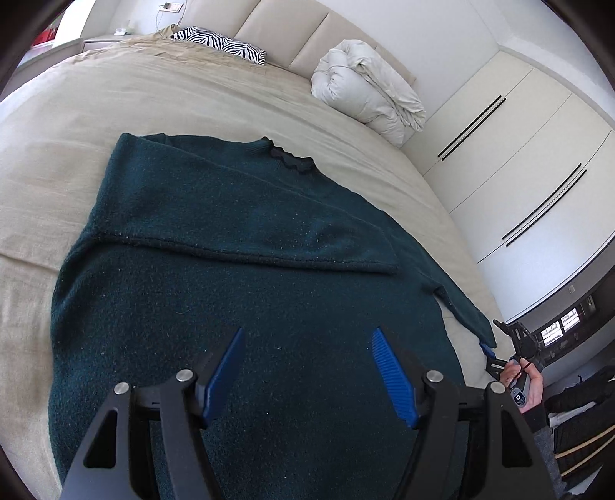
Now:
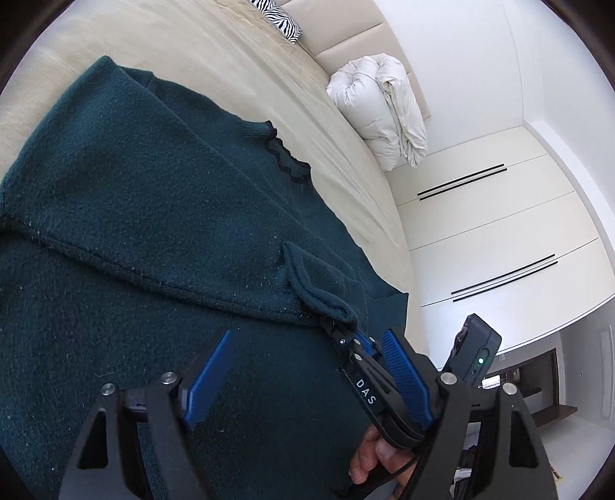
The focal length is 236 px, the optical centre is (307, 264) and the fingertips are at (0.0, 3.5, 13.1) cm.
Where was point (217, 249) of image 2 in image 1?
[253, 228]
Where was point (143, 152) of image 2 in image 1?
[182, 183]
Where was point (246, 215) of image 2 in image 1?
[269, 204]
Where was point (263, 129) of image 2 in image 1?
[262, 144]
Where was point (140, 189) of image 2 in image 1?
[188, 203]
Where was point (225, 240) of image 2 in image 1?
[257, 222]
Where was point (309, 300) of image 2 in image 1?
[339, 251]
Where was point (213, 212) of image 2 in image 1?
[243, 206]
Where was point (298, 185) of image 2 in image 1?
[307, 176]
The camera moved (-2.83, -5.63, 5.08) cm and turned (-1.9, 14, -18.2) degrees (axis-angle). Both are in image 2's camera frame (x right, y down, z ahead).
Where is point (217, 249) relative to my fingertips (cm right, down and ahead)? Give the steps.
Same point in image 1: (253, 228)
Lens distortion: small
Without the rotation = (253, 228) rotated by (1.9, -14, 18.2) degrees = (205, 190)
Disparity in y = 190 − 249 = -59 px
Pixels from centre = 190 − 264 = -74 px
Depth = (focal length × move down − pixels from centre × move ahead) ÷ disparity = (236 × (-5.63) − (-74) × 5.08) ÷ (-59) = (-1328.68 − (-375.92)) ÷ (-59) = -952.76 ÷ (-59) = 16.1 cm
Right of the camera ≈ -6.5 cm
Down from the camera ≈ -1.1 cm
Offset = (right, down, depth) − fingertips = (-6.5, -1.1, 16.1) − (0.0, 3.5, 13.1) = (-6.5, -4.6, 3.0) cm
Between the fingers? no
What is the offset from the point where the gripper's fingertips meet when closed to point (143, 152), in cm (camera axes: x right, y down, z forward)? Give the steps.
Same point in image 1: (182, 183)
Lens distortion: large, but it mostly cancels out here
Without the rotation = (182, 183) rotated by (1.9, -14, 18.2) degrees = (136, 108)
Disparity in y = 108 − 152 = -44 px
Pixels from centre = 108 − 264 = -156 px
Depth = (focal length × move down − pixels from centre × move ahead) ÷ disparity = (236 × (-5.63) − (-156) × 5.08) ÷ (-44) = (-1328.68 − (-792.48)) ÷ (-44) = -536.2 ÷ (-44) = 12.2 cm
Right of the camera ≈ -11.5 cm
Down from the camera ≈ -7.8 cm
Offset = (right, down, depth) − fingertips = (-11.5, -7.8, 12.2) − (0.0, 3.5, 13.1) = (-11.5, -11.3, -0.9) cm
Between the fingers? no
